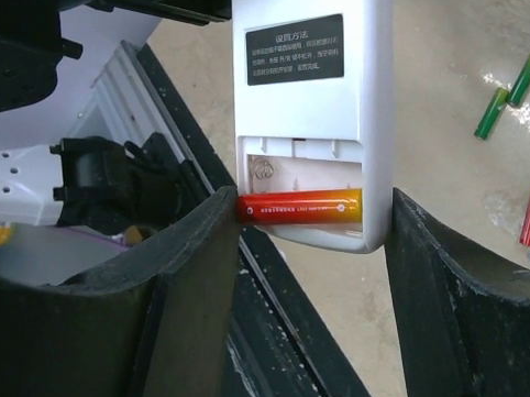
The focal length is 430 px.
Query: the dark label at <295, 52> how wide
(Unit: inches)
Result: 0.7 in
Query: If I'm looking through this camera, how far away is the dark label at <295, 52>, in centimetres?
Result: 12.7 cm
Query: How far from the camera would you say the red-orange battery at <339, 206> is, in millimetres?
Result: 126 mm
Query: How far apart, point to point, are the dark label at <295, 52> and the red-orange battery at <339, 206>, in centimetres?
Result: 4.7 cm
